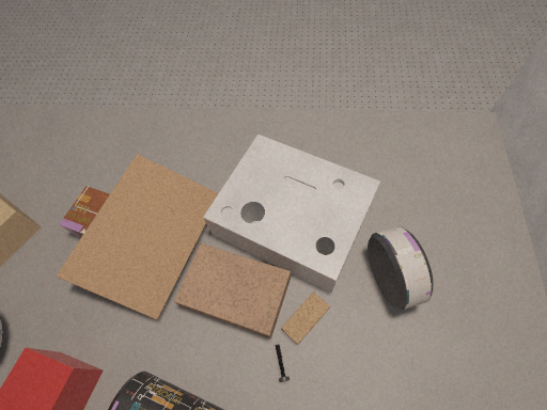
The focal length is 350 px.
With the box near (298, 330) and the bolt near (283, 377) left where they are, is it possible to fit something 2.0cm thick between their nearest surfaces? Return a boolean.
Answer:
false
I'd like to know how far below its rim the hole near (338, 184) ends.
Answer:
0.8cm
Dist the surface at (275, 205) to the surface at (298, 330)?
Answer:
14.3cm
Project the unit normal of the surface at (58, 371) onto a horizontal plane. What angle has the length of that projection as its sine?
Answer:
0°
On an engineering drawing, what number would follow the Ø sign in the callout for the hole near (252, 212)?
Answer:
2.9cm
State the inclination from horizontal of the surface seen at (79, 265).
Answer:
22°
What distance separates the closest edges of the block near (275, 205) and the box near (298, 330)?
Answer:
1.0cm
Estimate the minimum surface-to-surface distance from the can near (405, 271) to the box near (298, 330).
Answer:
6.2cm
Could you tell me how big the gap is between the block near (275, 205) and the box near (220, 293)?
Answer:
0.5cm
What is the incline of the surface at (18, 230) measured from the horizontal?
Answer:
90°
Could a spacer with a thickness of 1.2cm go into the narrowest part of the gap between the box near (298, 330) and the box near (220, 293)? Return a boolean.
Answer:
false
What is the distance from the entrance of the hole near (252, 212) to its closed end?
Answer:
5.5cm
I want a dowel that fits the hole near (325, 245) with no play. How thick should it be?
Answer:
2.1cm
